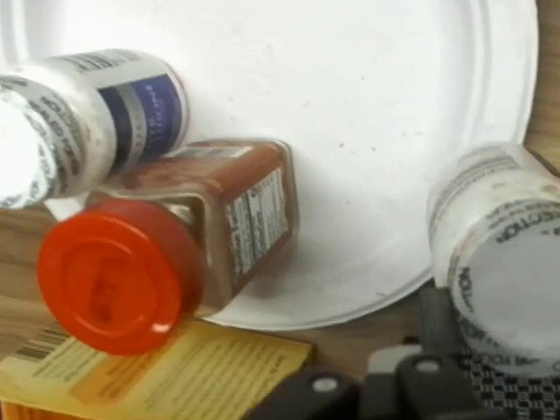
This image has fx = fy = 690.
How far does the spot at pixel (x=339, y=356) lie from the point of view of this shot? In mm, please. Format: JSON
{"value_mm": 312}
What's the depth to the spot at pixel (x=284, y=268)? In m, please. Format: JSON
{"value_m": 0.299}
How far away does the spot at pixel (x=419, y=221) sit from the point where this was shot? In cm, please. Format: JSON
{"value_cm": 26.8}
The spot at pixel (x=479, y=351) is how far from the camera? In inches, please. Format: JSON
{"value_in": 5.7}
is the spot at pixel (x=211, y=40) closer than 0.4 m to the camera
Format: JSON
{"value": true}
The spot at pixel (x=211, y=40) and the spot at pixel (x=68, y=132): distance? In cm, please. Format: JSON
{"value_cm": 8.0}
